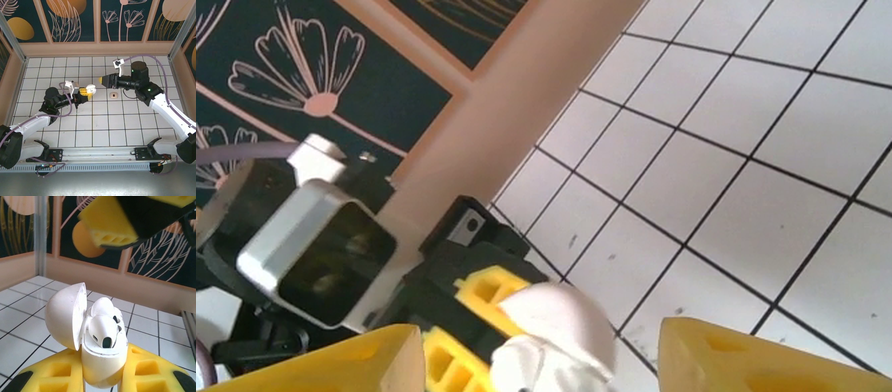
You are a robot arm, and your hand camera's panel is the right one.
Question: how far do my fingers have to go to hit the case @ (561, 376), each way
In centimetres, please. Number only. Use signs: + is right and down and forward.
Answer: [+0.8, +5.5, +4.1]

